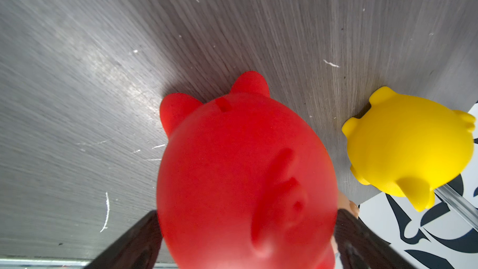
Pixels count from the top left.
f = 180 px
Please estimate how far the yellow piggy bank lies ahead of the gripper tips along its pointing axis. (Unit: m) 0.086 m.
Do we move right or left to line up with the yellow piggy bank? Right.
